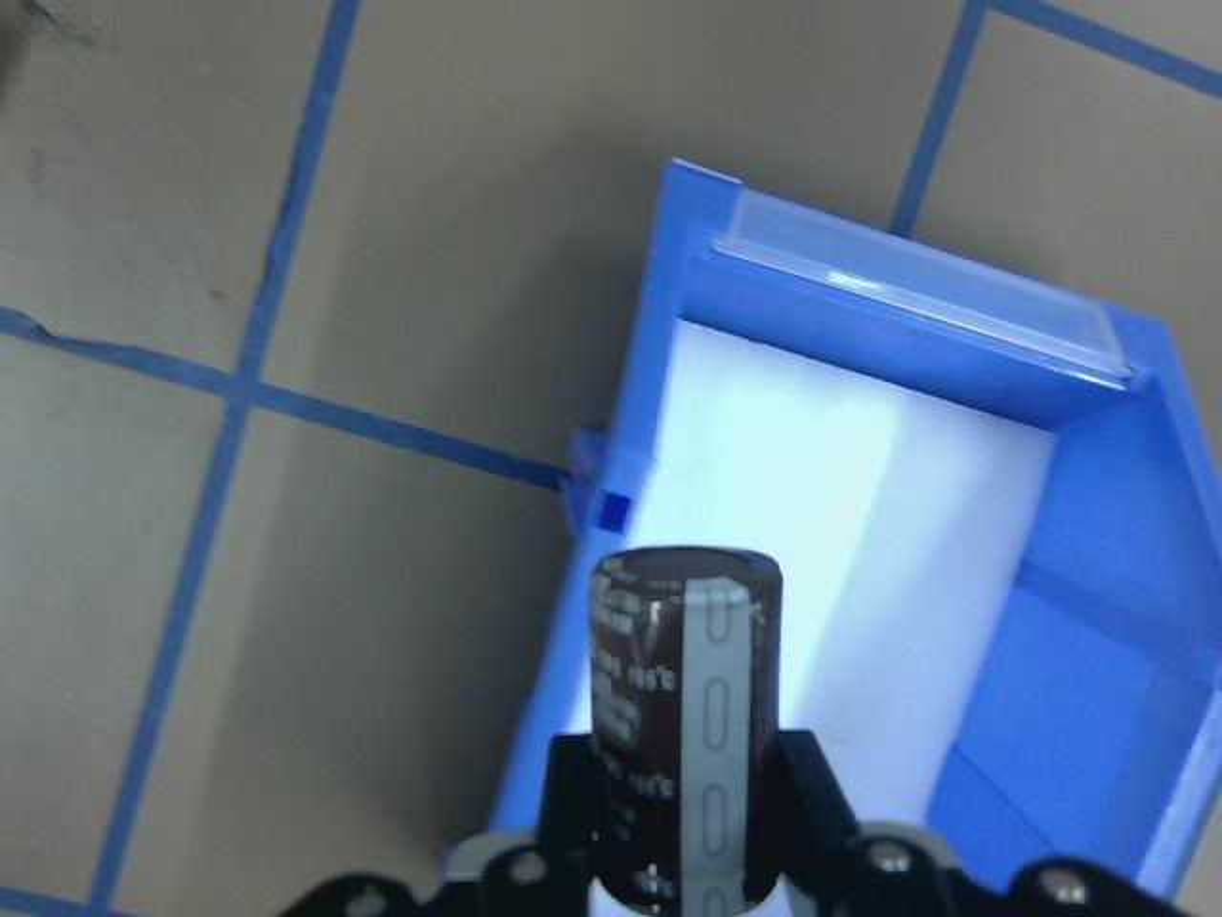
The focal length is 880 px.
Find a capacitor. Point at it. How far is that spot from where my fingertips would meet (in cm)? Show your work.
Where the fingertips would meet: at (682, 784), depth ≈ 16.0 cm
Capacitor: at (684, 619), depth ≈ 13.1 cm
Forward = object depth - fingertip depth = 13.1 - 16.0 = -2.9 cm
Right of the fingertips ≈ -0.2 cm
Down from the fingertips ≈ -3.5 cm
Distance = sqrt(forward^2 + right^2 + down^2) = sqrt((-2.9)^2 + (-0.2)^2 + (-3.5)^2) = 4.5 cm
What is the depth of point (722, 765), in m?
0.133
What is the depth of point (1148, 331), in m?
0.343
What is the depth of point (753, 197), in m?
0.326
